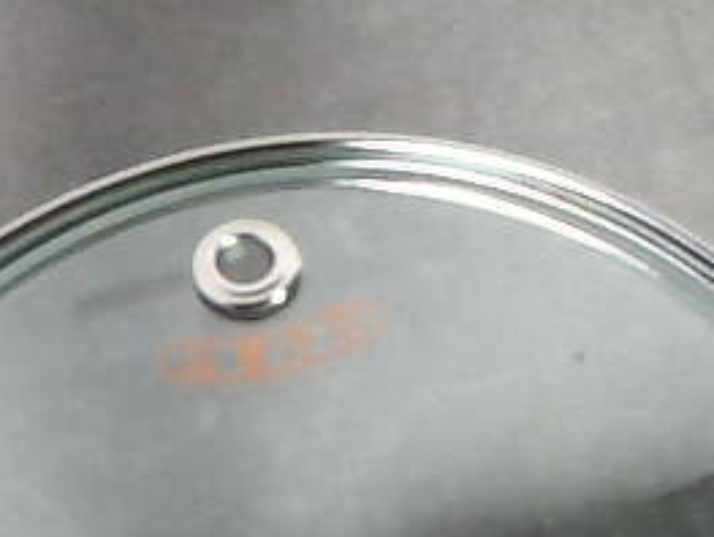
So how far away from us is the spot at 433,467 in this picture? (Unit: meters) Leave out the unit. 0.385
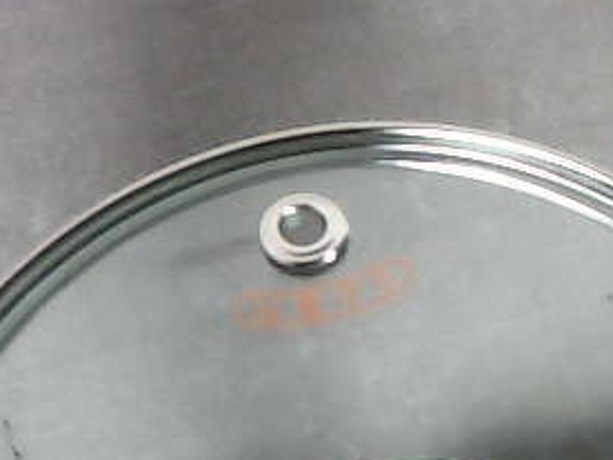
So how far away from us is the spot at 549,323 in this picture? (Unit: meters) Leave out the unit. 0.387
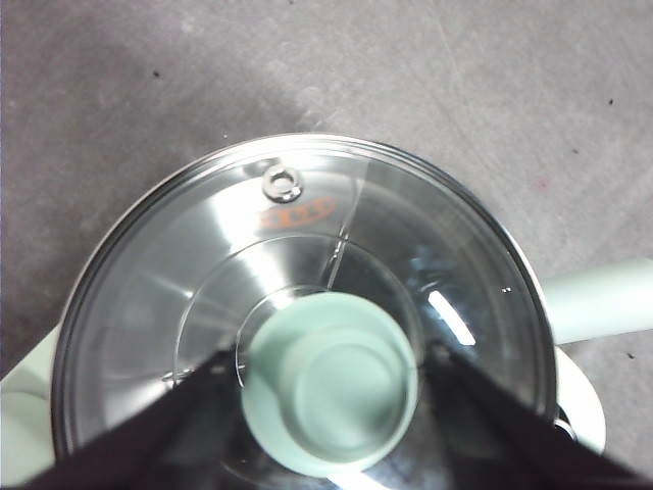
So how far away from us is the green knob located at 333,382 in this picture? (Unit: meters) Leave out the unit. 0.101
